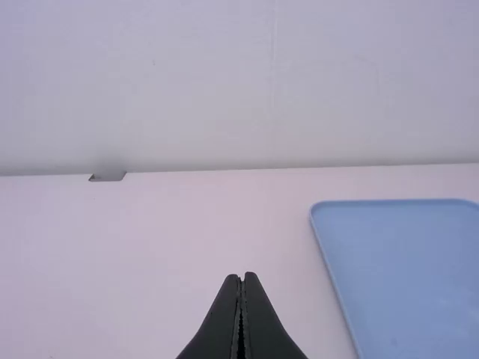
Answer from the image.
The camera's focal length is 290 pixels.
side shift to align with the blue tray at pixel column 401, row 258 (m; positive means right): 0.202
estimated depth of the blue tray (m): 0.368
